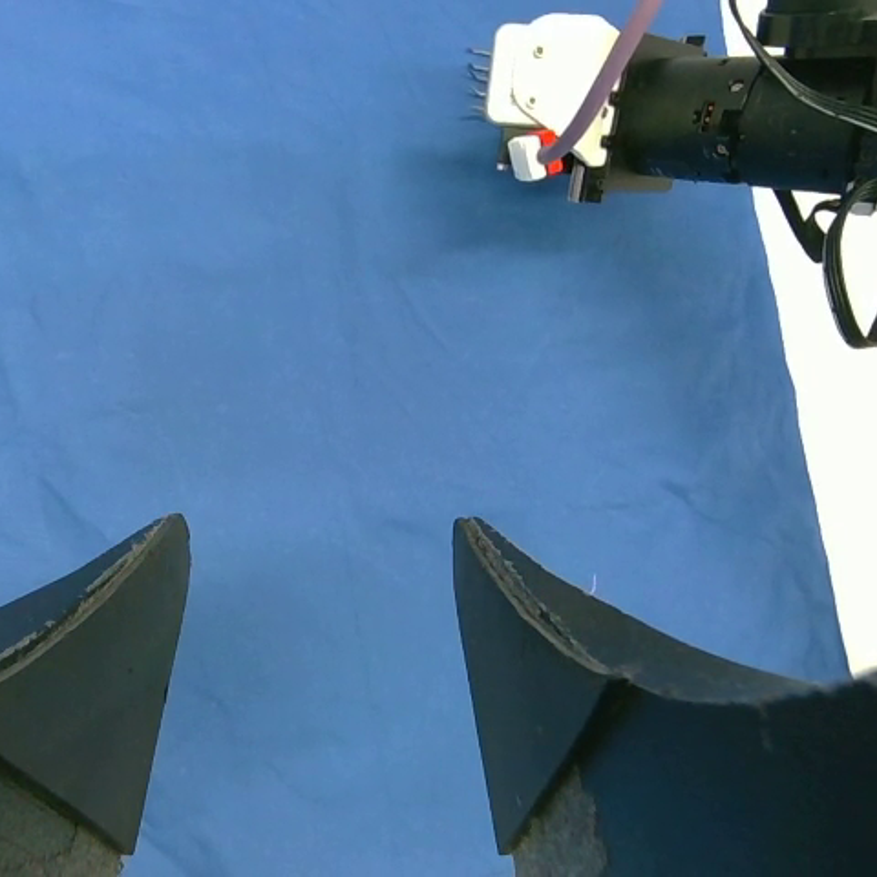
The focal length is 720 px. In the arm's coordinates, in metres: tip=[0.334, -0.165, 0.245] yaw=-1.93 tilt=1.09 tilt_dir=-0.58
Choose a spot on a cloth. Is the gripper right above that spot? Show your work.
Cloth: pixel (158, 256)
Spot straight below the gripper: (169, 548)
Gap right in the picture ≈ -0.014 m
Gap up in the picture ≈ 0.148 m
Picture right, in the arm's axes = (cos(yaw), sin(yaw)) = (cos(-1.93), sin(-1.93)) = (-0.352, -0.936)
Picture up, in the arm's axes = (-sin(yaw), cos(yaw)) = (0.936, -0.352)
Move = gap right · picture right + gap up · picture up = -0.014 · (-0.352, -0.936) + 0.148 · (0.936, -0.352) = (0.143, -0.039) m
Goal = tip + move = (0.334, -0.165) + (0.143, -0.039) = (0.477, -0.204) m
Distance to move = √(0.143² + (-0.039)²) = 0.148 m
Lined up (within 0.02 m)? 0.148 ≥ 0.02, so no
